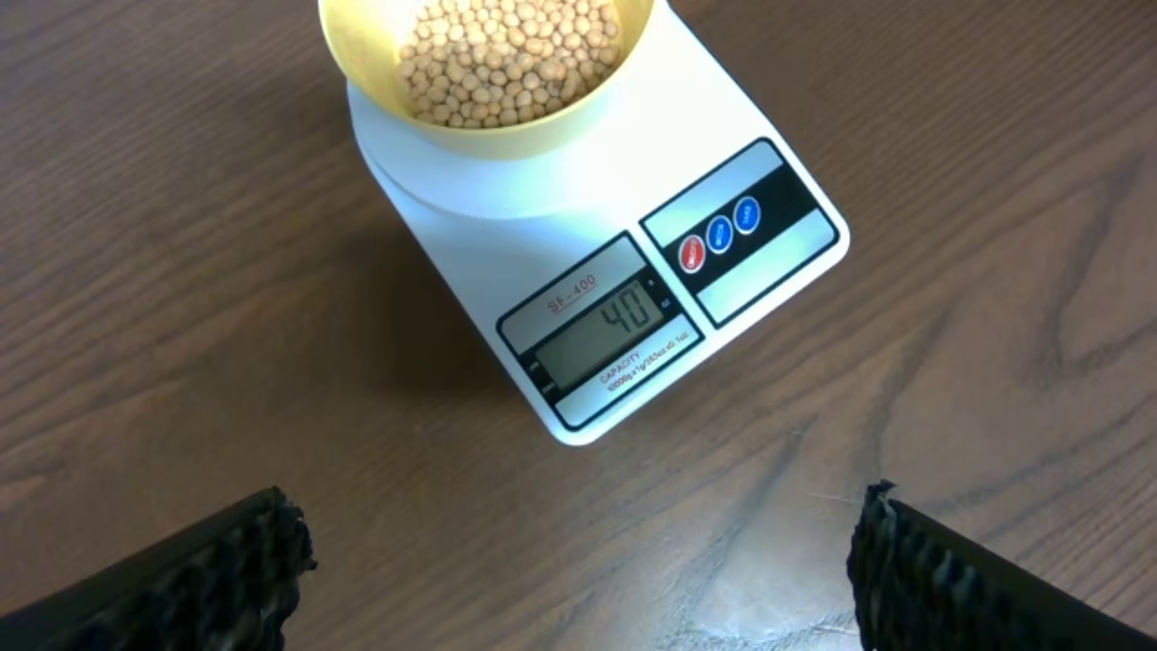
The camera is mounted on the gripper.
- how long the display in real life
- 5.1 centimeters
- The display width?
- 2.0 centimeters
